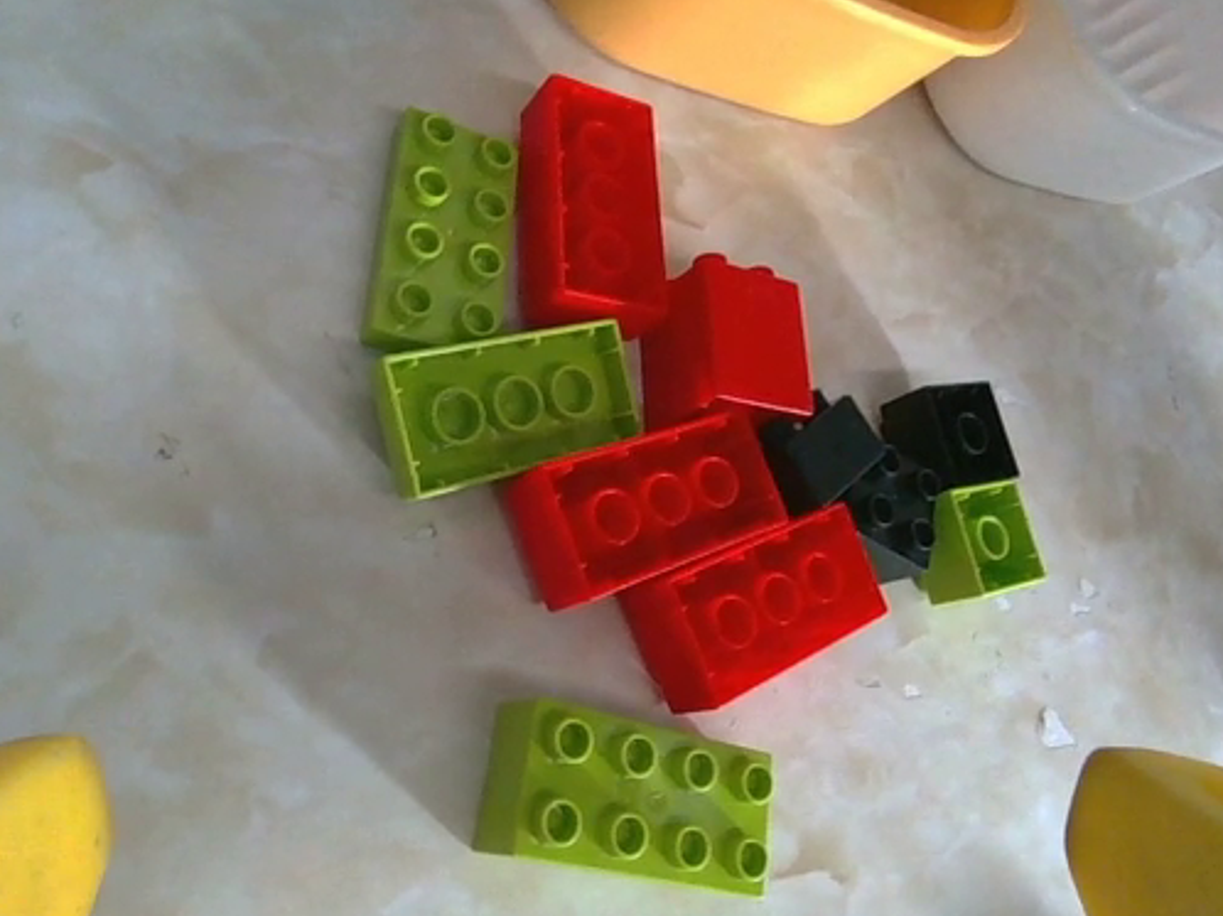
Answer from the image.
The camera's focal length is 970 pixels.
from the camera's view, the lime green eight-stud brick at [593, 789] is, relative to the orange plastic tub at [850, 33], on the left.
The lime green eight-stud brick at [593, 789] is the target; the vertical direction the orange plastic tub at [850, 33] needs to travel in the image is down.
